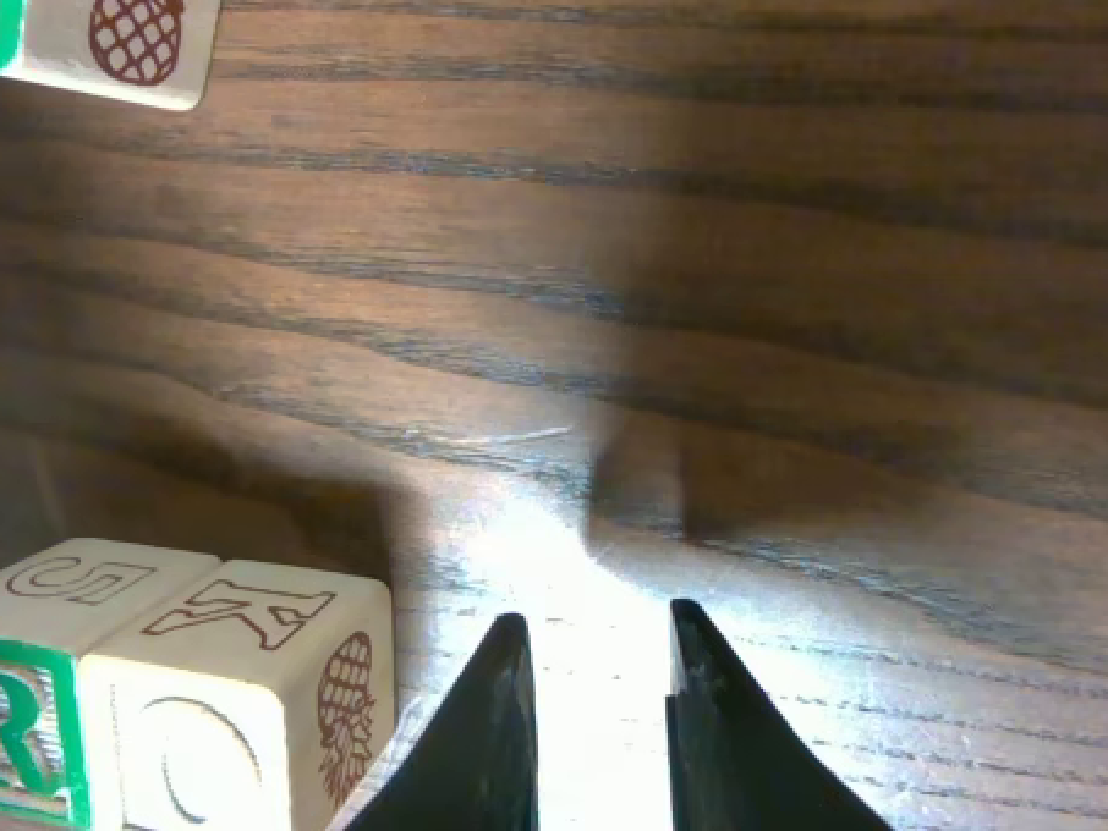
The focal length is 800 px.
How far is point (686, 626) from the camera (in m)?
0.085
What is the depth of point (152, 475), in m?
0.129
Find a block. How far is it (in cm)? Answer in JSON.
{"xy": [238, 685], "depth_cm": 9.6}
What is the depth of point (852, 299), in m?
0.099
